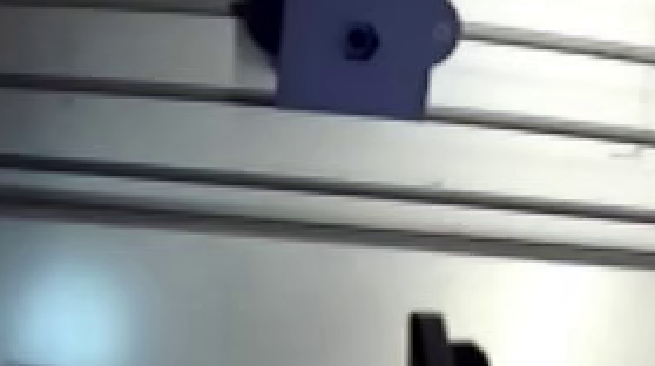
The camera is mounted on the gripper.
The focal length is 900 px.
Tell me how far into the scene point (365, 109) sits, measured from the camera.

About 44.2 centimetres from the camera.

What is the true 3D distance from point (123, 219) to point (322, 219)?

It's about 11.9 centimetres.

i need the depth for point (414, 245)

That's 53.4 centimetres.

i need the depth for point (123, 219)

Its depth is about 52.7 centimetres.

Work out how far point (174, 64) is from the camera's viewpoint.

About 50.4 centimetres.

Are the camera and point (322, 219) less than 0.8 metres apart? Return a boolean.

True

